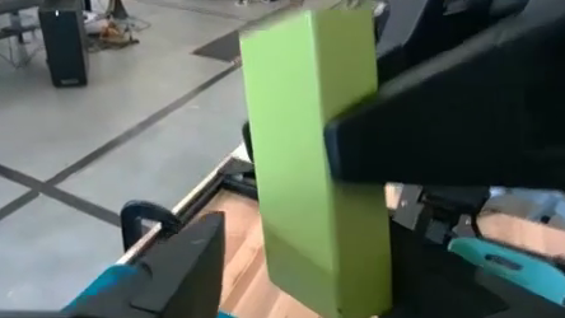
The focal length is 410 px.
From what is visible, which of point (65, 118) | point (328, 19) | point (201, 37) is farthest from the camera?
point (201, 37)

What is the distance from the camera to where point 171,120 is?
2756 millimetres

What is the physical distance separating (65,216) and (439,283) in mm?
2085

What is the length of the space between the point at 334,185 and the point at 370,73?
24mm

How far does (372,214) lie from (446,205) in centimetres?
55.2

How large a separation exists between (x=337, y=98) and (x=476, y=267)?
4.1cm

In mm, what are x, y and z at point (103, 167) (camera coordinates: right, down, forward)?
(-992, 46, 2234)

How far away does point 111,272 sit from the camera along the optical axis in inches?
18.87

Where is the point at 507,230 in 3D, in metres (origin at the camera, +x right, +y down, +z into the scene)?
(0.356, 0.114, 0.668)

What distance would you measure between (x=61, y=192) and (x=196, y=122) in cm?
101.5

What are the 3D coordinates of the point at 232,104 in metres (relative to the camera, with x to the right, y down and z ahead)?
(-0.377, -0.401, 3.055)

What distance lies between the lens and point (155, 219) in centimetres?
61.6

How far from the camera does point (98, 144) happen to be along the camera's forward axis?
242.0 centimetres

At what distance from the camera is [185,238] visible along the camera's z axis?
8.5 cm

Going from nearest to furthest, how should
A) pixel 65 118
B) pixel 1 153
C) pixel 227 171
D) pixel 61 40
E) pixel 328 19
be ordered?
pixel 328 19
pixel 227 171
pixel 1 153
pixel 65 118
pixel 61 40

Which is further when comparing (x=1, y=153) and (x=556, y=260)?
(x=1, y=153)

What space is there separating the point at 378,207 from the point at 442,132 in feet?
0.067

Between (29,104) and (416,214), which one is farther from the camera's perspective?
(29,104)

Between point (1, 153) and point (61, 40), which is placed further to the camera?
point (61, 40)

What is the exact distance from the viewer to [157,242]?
1.973ft

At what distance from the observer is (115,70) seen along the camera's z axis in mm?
3402

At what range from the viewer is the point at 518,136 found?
0.088 meters

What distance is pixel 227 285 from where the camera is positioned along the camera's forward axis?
561 mm
